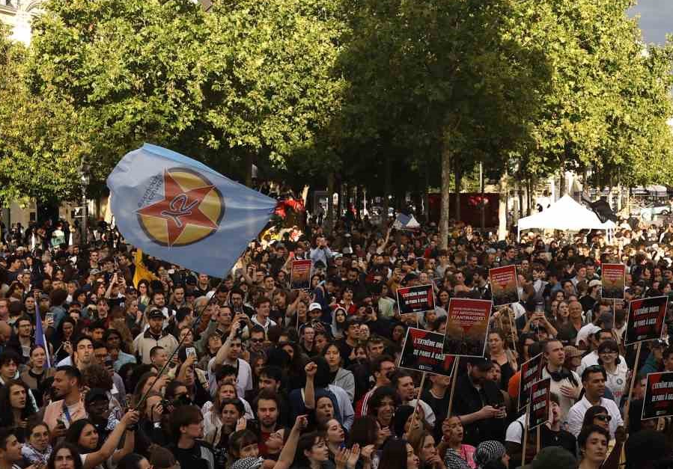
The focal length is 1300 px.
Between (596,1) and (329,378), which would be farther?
(596,1)

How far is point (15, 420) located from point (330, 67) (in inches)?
1320

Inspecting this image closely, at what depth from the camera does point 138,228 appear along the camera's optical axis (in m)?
10.9

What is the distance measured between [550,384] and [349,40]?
34881 mm

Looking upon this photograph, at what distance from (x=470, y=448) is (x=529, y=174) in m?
43.1

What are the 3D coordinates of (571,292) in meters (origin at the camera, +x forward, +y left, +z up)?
(17.83, -3.23, -0.80)

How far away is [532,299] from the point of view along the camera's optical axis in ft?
64.1

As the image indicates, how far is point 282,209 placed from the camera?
145 ft

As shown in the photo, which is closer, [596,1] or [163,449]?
[163,449]

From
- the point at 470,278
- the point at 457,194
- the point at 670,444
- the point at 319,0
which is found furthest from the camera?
the point at 319,0

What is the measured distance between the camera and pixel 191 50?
3835cm

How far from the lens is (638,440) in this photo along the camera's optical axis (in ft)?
18.9

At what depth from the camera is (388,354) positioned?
11.3 m

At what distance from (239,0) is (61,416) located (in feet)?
105

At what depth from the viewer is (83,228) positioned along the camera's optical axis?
48182 mm

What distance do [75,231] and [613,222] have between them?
21.4 m

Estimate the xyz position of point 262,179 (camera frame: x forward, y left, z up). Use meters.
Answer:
(54.37, 3.10, 2.28)

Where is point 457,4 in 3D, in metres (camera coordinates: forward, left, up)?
(32.55, -3.03, 5.75)

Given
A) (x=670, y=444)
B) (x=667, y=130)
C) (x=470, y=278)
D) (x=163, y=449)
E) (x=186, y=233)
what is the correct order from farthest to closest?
(x=667, y=130) > (x=470, y=278) > (x=186, y=233) > (x=670, y=444) > (x=163, y=449)

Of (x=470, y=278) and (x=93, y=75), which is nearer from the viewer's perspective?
(x=470, y=278)

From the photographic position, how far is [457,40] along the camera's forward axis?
32.7 m

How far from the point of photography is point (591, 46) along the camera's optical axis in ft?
175

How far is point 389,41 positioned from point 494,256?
26.9 feet
